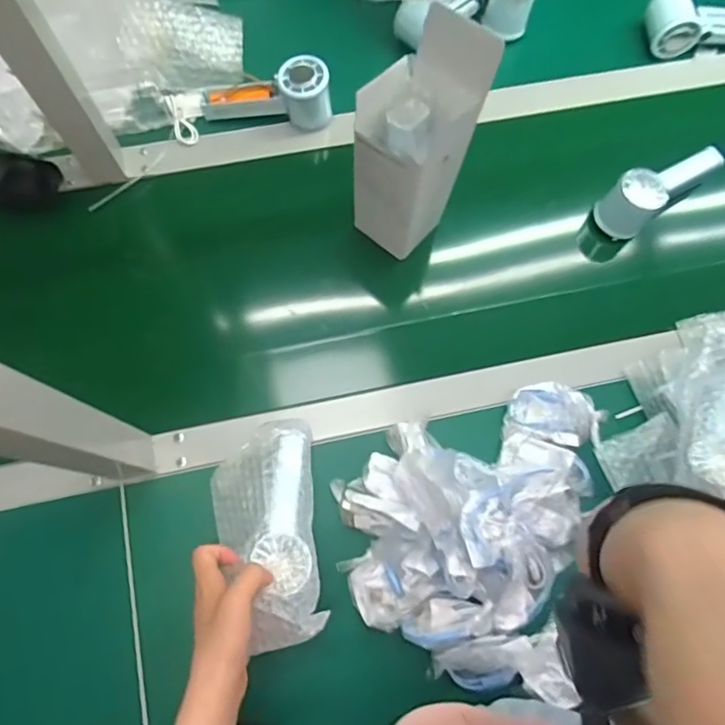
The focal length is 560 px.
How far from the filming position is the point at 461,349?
1501mm

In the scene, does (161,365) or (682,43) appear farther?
(161,365)

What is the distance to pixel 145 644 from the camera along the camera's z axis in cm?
52.4

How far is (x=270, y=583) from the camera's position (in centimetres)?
44.7

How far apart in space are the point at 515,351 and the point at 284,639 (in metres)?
1.058

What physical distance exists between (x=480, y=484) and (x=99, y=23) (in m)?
0.673

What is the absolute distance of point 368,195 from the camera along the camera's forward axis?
22.33 inches

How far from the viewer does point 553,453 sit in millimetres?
546

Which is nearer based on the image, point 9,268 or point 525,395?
point 525,395

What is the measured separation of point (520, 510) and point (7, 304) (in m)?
0.791

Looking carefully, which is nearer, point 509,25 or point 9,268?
point 509,25

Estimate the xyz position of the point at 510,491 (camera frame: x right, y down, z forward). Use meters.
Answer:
(0.139, 0.121, 0.526)

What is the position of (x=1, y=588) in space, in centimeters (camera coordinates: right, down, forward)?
(-49.9, 31.3, 77.3)

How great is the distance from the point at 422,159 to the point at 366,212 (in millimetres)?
118

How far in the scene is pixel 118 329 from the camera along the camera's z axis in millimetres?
931

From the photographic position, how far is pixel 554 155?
1125 mm

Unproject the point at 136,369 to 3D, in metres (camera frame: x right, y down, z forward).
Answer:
(-0.392, 0.012, 0.973)

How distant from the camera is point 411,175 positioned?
505mm

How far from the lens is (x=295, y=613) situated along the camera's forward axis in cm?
43.2

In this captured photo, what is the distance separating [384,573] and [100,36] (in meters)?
0.678

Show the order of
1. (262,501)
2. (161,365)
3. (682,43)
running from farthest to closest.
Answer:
(161,365) → (682,43) → (262,501)

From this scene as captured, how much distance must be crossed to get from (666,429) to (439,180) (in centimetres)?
32.7

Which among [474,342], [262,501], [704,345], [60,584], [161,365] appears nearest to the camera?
[262,501]
